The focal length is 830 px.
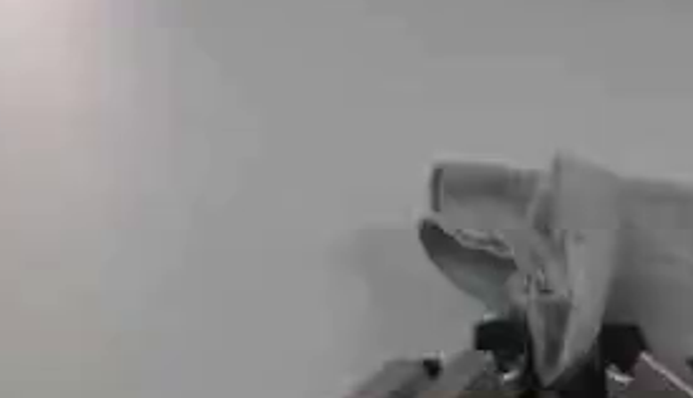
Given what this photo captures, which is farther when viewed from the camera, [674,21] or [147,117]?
[674,21]

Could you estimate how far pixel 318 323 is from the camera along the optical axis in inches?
9.23

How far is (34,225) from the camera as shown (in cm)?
26.4

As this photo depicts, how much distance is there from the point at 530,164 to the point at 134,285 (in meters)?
0.144

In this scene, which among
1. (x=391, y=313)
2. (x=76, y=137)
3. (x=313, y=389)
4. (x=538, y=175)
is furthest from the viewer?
(x=76, y=137)

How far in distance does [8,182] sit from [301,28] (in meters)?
0.157

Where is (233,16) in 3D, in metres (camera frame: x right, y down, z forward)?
(-0.051, -0.086, 0.401)

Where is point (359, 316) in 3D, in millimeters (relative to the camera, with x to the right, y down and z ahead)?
(5, 32, 237)

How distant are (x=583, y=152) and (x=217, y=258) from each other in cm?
14.7

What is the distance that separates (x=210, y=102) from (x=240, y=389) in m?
0.146

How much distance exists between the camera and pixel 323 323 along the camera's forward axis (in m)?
0.234

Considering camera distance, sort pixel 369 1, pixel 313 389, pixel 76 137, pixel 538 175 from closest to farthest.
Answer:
pixel 313 389 → pixel 538 175 → pixel 76 137 → pixel 369 1

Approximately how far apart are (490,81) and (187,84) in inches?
4.96

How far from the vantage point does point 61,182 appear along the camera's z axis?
283 mm

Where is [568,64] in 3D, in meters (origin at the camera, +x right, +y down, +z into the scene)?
(0.106, -0.064, 0.383)

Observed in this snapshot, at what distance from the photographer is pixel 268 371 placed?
0.220 metres

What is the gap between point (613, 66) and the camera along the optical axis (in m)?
0.384

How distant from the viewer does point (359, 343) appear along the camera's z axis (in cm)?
22.9

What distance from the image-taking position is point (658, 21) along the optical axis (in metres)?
0.440

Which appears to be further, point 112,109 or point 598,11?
point 598,11

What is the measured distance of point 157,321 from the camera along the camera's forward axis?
23.3 cm

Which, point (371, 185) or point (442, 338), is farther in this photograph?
point (371, 185)
